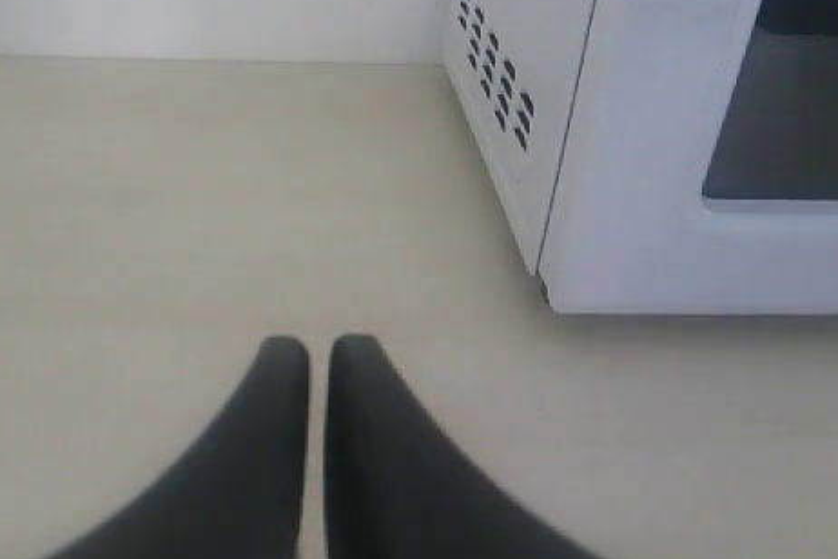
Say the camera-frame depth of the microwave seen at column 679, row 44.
Roughly 33.3 cm.
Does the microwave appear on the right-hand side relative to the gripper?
Yep.
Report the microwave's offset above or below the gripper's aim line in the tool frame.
0.7 cm up.
